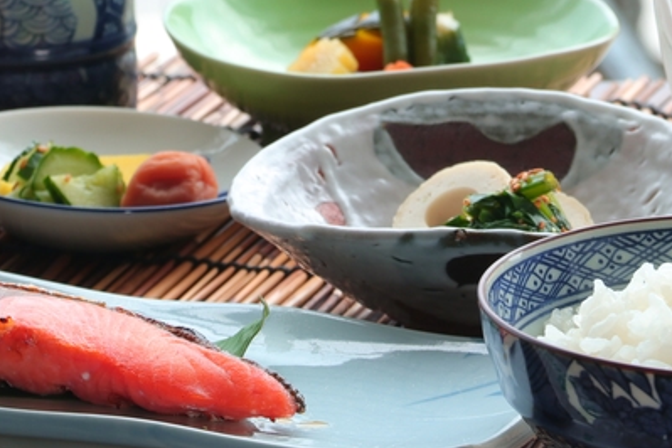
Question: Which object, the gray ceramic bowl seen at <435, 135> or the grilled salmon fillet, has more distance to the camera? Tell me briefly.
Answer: I'd go with the gray ceramic bowl.

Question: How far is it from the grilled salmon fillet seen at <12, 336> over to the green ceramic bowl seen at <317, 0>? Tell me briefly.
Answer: 12.6in or so.

